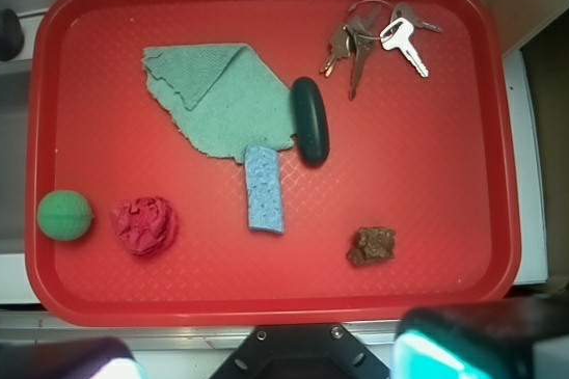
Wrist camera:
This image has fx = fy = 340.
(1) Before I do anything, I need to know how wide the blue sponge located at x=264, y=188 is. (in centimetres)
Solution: 3
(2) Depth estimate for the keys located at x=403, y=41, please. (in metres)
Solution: 0.32
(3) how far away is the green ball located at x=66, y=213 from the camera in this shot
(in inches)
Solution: 11
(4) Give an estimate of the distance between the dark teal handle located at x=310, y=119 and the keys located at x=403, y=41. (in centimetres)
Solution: 13
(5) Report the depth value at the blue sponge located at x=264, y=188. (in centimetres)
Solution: 30
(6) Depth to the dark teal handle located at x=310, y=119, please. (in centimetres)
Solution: 30
